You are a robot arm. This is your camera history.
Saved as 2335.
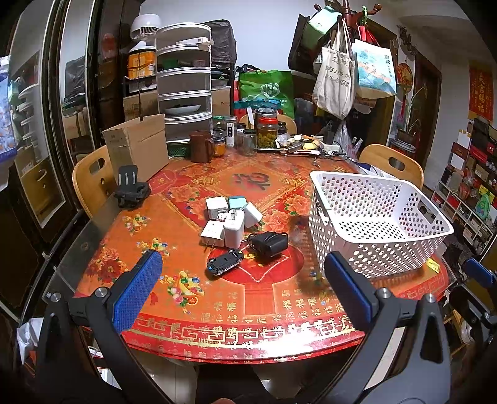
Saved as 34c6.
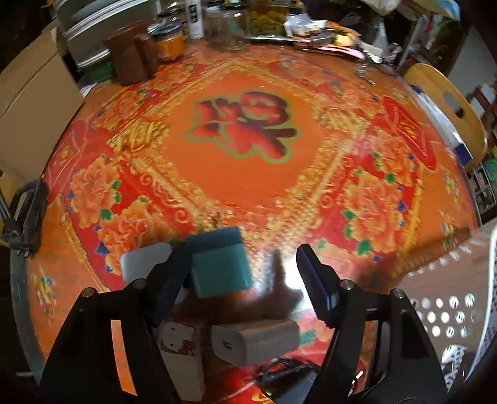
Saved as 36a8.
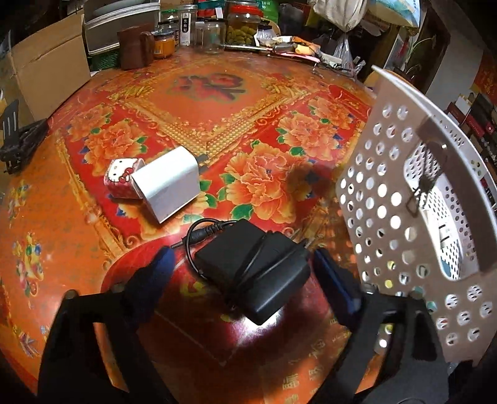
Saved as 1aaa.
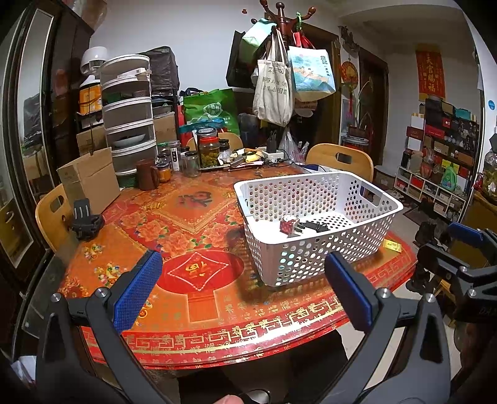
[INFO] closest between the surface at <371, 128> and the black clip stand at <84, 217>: black clip stand at <84, 217>
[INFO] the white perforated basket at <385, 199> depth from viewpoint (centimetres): 33
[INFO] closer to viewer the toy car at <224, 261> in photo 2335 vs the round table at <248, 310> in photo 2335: round table
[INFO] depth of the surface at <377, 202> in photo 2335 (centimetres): 43
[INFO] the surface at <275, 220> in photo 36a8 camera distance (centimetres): 18
